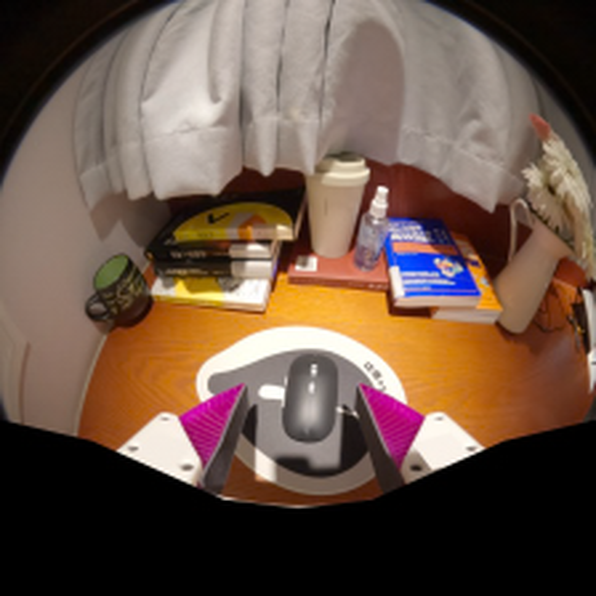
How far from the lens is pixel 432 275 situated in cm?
31.4

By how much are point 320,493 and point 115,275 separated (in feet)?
1.317

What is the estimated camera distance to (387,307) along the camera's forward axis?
0.344 metres

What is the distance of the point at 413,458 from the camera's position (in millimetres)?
66

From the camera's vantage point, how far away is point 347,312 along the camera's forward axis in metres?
0.340

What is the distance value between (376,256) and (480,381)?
0.847 ft

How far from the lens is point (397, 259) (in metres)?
0.346

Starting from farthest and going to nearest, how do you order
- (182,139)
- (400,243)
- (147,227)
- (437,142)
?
(147,227)
(400,243)
(437,142)
(182,139)

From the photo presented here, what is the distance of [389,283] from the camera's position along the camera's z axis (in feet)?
1.117

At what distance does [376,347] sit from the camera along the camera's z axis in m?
0.300

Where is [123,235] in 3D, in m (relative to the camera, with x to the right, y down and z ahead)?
(-0.337, -0.119, 0.341)

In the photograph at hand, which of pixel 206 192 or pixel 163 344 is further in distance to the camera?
pixel 163 344

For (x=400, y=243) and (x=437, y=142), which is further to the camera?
(x=400, y=243)

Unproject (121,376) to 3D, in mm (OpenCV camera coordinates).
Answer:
(-278, 124, 266)

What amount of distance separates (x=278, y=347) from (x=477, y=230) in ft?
1.635

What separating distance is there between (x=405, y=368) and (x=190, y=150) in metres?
0.352

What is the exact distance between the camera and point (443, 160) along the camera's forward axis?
10.14 inches

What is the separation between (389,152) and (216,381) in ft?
1.339

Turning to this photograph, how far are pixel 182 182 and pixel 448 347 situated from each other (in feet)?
1.313

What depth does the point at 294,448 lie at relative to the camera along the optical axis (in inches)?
8.61

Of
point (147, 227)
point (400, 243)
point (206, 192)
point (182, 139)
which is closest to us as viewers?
point (182, 139)

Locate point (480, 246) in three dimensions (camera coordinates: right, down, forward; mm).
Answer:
(440, -124, 422)

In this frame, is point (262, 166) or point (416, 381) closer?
point (262, 166)
